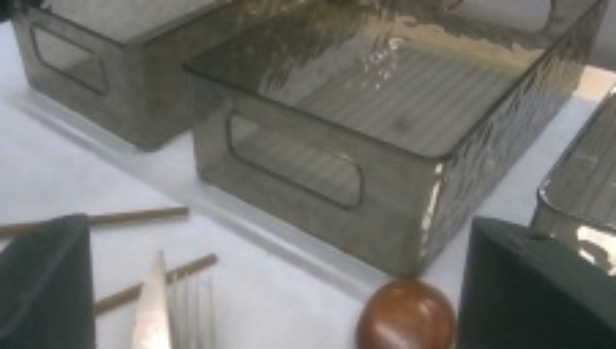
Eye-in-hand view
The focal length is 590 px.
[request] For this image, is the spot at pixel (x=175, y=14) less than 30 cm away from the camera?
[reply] nope
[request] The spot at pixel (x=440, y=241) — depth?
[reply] 31 cm
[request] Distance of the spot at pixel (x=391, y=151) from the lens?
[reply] 26 cm
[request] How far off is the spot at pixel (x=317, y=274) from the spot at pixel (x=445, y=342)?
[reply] 7 cm
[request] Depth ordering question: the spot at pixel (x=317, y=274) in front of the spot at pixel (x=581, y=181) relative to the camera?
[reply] yep
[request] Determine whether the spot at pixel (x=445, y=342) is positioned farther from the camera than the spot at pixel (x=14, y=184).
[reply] nope
